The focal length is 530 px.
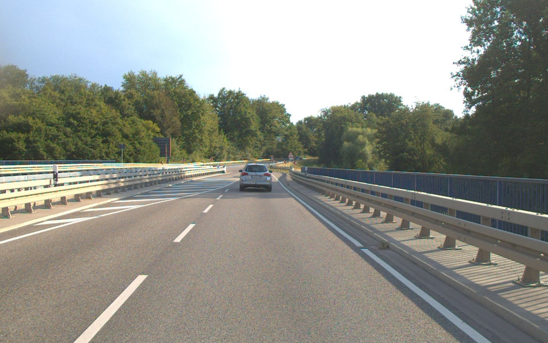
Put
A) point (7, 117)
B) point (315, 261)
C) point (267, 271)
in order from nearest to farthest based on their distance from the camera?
point (267, 271) → point (315, 261) → point (7, 117)

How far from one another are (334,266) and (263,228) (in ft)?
15.7

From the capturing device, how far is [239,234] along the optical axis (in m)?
11.4

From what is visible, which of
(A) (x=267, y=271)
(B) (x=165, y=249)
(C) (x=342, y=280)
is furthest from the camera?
(B) (x=165, y=249)

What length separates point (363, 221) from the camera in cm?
1358

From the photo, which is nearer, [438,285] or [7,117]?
[438,285]

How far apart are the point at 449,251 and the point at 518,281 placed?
218cm

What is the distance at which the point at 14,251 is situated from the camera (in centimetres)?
881

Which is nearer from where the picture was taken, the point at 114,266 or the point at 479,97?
the point at 114,266

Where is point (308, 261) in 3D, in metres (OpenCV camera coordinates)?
(0.53, 1.33, 8.32)

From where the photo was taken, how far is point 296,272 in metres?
7.49

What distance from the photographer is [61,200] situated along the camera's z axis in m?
18.7

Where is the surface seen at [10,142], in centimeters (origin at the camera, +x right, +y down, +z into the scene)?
(-3431, -364, 6873)

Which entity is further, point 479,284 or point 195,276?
point 195,276

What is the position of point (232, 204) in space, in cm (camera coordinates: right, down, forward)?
(-151, 117, 1961)

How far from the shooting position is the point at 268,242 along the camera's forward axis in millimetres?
10354

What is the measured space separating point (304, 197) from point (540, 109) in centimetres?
3040

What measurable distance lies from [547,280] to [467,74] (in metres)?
45.4

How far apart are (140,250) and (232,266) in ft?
7.07

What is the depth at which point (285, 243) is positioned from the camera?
10.2 metres

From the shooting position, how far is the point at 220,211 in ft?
54.7

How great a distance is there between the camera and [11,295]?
19.7ft

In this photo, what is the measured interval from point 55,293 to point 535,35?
51183 mm
